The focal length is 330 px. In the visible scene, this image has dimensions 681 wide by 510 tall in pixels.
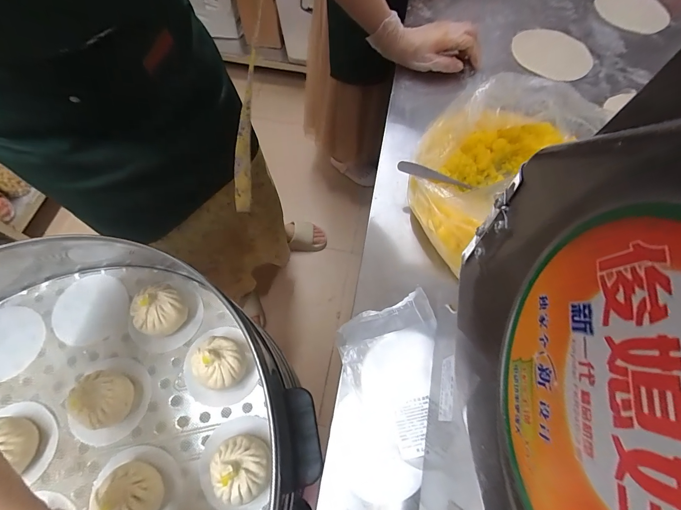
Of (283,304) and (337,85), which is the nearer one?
(337,85)

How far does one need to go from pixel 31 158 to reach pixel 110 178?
0.283ft

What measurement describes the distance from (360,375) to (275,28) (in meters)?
1.649

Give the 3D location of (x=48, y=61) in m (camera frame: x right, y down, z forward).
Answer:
(-0.324, -0.215, 0.367)

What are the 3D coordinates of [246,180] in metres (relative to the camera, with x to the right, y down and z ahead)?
(-0.122, -0.098, 0.432)

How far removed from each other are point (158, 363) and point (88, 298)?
14.1 centimetres

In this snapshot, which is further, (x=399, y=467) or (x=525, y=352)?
(x=399, y=467)

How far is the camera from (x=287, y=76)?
1553 millimetres

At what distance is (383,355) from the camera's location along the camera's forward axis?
0.337m

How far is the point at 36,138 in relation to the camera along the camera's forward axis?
0.416m

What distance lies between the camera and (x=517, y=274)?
0.458ft

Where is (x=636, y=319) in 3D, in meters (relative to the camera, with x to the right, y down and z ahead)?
(0.069, 0.015, 0.078)

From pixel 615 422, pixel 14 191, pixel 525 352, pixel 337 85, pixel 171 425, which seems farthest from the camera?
pixel 14 191

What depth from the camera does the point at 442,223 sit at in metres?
0.369

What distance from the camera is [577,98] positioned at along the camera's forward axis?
42.7cm

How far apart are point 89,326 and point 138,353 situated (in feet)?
0.261

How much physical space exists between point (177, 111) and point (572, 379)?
0.568m

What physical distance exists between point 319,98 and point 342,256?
0.559 metres

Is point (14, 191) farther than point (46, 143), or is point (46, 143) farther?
point (14, 191)

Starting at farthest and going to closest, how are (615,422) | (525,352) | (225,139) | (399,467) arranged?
(225,139) → (399,467) → (525,352) → (615,422)

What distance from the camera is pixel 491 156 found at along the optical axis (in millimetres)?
455

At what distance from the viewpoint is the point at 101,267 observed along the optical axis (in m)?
0.480

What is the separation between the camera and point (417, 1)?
0.640 m
